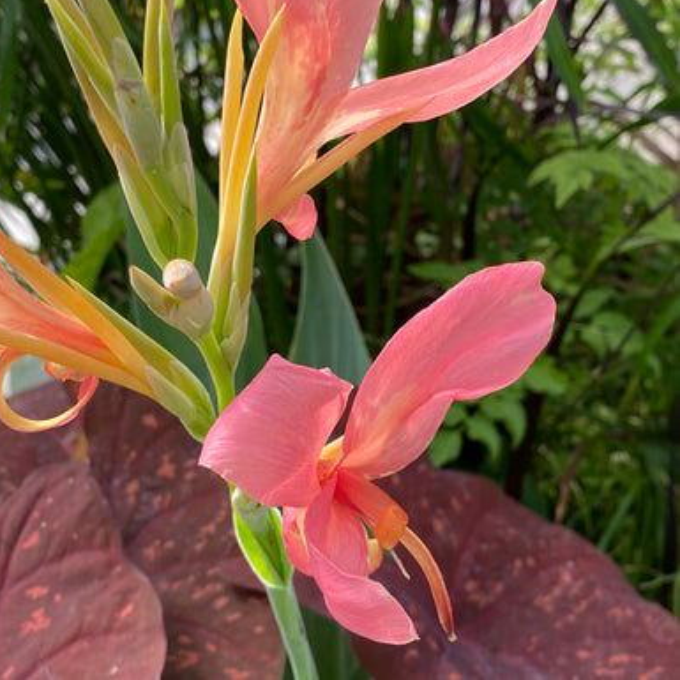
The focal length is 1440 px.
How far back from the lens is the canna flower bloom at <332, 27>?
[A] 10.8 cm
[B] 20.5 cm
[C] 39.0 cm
[C] 39.0 cm
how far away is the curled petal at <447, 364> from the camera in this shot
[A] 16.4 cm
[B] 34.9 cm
[B] 34.9 cm
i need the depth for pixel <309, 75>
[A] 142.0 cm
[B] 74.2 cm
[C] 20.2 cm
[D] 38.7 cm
[D] 38.7 cm
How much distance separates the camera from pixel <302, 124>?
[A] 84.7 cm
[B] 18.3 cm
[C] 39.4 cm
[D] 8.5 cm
[C] 39.4 cm
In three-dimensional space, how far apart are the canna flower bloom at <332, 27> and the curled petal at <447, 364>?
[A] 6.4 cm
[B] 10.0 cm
[B] 10.0 cm
